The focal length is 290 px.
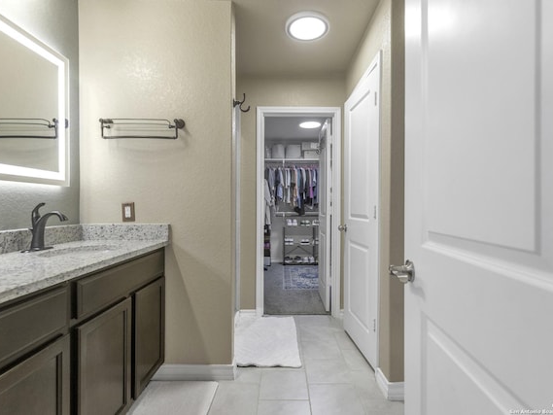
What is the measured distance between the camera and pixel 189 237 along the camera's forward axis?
1912 millimetres

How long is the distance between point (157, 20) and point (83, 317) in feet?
6.00

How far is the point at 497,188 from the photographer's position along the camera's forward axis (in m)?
0.57

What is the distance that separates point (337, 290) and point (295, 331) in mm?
638

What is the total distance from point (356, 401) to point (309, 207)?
4.32 meters

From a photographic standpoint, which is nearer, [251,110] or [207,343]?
[207,343]

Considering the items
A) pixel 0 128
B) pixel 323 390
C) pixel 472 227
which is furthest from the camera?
pixel 323 390

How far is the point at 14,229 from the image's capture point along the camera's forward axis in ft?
4.78

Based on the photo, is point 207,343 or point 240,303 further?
point 240,303

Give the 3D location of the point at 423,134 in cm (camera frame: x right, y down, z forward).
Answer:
(44, -22, 86)

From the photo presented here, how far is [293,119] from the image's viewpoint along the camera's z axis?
4.43 meters

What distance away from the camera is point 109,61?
1.92 metres

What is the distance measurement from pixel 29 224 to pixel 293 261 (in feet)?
14.9

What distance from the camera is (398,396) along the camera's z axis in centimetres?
169

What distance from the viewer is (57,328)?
99cm

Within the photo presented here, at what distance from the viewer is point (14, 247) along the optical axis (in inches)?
56.6

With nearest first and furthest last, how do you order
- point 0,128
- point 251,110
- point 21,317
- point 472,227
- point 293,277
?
point 472,227 → point 21,317 → point 0,128 → point 251,110 → point 293,277

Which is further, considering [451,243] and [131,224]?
[131,224]

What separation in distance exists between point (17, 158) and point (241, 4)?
64.1 inches

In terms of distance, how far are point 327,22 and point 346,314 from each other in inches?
94.7

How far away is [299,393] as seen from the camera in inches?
70.0

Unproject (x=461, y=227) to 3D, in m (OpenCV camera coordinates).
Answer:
(0.44, 0.05, 0.68)

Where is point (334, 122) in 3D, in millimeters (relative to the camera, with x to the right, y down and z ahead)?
(597, -862, 2938)
